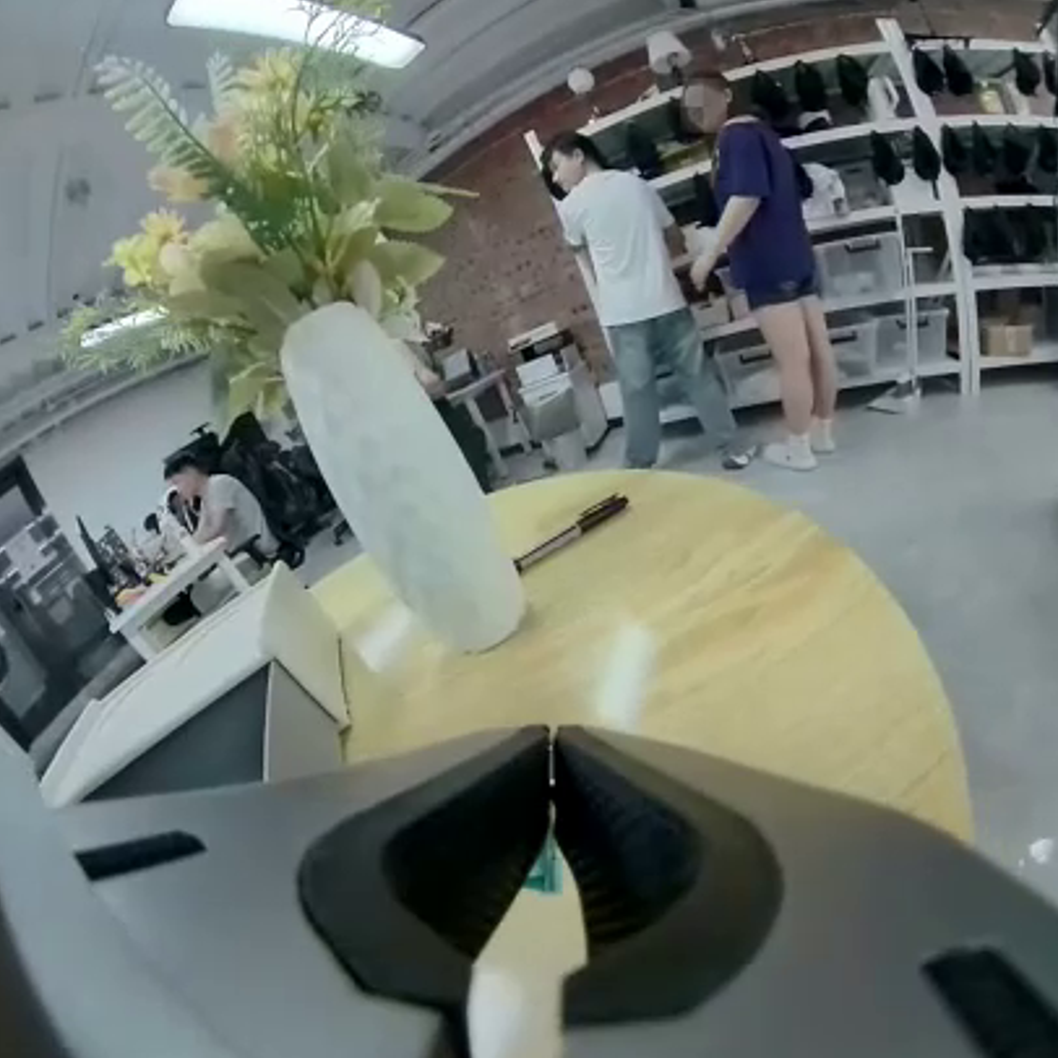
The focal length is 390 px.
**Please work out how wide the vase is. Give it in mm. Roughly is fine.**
69

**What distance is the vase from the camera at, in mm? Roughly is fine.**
178

